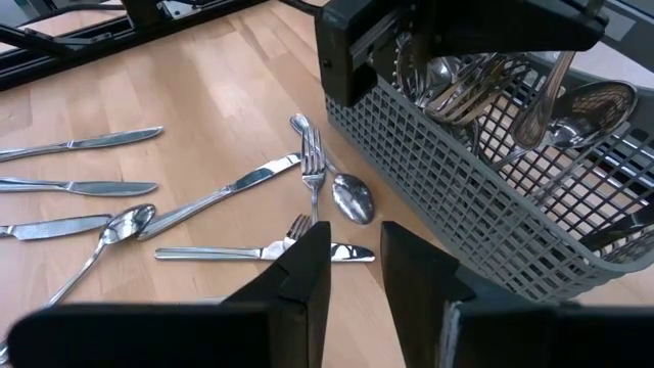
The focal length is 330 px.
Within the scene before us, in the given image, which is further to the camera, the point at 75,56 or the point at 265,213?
the point at 75,56

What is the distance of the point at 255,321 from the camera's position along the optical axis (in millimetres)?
35

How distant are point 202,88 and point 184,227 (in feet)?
0.758

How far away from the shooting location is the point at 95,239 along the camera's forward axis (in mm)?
355

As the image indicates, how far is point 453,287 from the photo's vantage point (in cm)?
6.3

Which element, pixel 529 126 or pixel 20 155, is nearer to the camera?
pixel 529 126

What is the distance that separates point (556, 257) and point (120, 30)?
698mm

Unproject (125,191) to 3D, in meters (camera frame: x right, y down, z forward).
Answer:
(-0.236, 0.011, 0.386)

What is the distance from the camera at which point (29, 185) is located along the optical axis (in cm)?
39.7

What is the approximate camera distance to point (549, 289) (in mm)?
232

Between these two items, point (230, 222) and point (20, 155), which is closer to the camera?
point (230, 222)

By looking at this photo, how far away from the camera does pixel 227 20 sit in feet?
1.945

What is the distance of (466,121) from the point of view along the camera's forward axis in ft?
0.794

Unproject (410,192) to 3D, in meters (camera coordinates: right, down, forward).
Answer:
(0.085, 0.011, 0.337)

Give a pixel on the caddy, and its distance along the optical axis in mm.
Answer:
[491,194], 234 mm

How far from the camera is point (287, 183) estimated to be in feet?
1.255

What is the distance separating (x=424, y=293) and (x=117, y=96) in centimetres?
55.7

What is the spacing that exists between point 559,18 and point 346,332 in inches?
10.38
